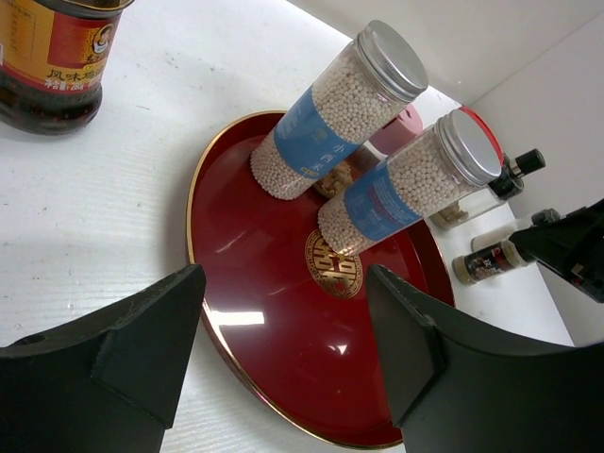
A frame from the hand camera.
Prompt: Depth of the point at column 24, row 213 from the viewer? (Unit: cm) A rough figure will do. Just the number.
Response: 21

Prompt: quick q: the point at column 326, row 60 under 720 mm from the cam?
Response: Yes.

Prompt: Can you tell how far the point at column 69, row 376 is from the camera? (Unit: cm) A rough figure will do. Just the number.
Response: 6

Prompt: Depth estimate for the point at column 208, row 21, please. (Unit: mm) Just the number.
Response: 385

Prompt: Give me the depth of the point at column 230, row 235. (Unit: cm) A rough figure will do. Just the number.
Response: 28

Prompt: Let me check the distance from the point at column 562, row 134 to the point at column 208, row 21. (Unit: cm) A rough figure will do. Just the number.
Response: 70

